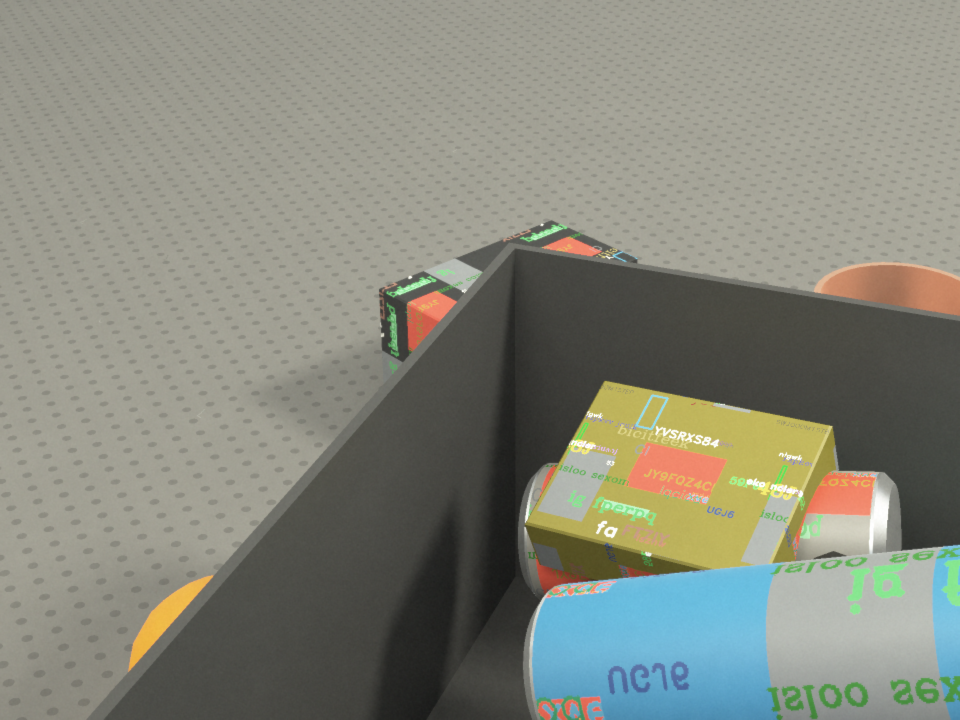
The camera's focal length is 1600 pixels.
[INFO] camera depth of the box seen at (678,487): 563mm
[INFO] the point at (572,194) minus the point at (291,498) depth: 618mm
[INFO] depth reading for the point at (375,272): 1014mm
